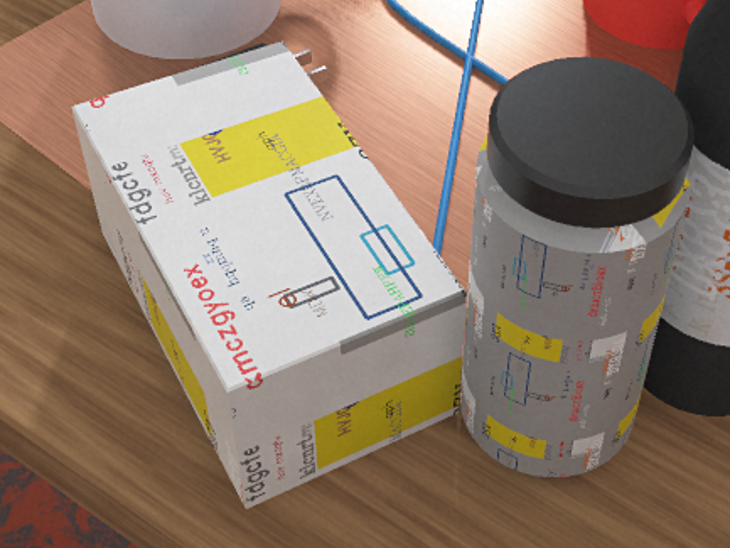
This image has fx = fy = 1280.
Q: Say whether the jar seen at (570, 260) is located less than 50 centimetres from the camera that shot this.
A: yes
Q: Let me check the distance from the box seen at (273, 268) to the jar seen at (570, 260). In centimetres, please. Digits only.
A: 10.3
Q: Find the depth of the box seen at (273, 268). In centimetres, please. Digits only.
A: 39.7
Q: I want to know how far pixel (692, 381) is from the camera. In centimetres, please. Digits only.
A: 42.6
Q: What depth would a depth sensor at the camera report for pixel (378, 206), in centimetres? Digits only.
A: 41.4
